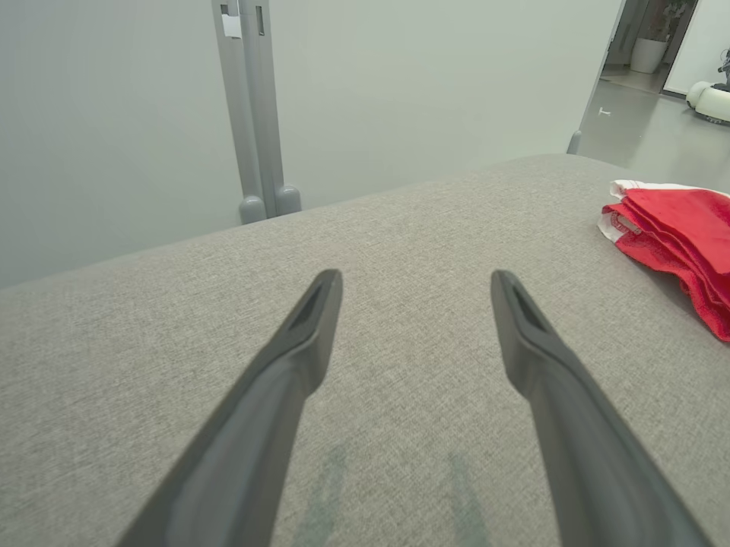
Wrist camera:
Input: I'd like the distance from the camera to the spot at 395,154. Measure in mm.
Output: Roughly 734 millimeters from the viewpoint.
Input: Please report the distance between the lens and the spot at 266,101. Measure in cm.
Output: Somewhere near 55.2 centimeters.
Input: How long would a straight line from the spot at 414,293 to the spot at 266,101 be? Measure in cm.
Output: Around 45.7 centimeters.
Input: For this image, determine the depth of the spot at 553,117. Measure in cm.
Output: The depth is 95.6 centimeters.
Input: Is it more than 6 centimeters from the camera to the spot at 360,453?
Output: yes
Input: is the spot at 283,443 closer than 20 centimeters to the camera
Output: yes
